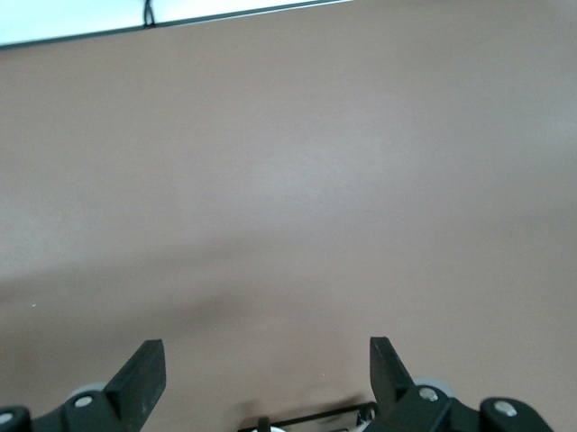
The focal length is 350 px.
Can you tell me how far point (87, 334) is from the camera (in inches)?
21.45

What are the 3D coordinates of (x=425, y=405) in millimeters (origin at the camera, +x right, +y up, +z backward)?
(39, -54, -99)

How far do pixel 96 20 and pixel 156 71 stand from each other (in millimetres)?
113

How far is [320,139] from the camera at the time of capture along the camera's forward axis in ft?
1.82

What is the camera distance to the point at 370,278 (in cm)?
57.1

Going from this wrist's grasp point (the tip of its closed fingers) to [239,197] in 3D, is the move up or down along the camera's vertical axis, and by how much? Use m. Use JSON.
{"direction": "up", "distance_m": 0.091}

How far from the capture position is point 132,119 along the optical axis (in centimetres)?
53.3

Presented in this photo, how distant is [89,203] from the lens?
1.757 ft

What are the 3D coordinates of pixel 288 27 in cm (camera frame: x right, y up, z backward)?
(-0.4, 29.8, -54.3)

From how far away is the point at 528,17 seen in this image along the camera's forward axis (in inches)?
22.35

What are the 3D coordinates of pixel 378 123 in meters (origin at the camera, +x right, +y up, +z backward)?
(0.140, 0.151, -0.559)

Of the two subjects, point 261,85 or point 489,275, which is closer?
point 261,85

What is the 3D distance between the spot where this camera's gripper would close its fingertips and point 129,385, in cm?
6.4

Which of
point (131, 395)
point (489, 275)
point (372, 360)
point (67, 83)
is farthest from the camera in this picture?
point (489, 275)

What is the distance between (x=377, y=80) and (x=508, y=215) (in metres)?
0.32

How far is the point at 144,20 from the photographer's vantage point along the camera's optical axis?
0.53m

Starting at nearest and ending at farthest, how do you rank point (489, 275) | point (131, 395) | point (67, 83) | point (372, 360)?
1. point (131, 395)
2. point (372, 360)
3. point (67, 83)
4. point (489, 275)

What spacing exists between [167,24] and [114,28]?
3.09 inches

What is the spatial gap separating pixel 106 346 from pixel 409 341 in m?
0.49

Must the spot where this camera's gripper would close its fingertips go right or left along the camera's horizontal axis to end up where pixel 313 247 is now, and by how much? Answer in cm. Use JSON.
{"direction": "right", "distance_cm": 4.7}

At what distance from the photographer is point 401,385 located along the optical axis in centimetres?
11.3

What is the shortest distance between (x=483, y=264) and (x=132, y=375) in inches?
23.61

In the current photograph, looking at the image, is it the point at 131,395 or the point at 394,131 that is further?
the point at 394,131

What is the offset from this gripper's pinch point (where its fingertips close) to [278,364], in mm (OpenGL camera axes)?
(-10, -180, -404)

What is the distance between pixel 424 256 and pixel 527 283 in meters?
0.19

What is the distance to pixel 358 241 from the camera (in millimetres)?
567
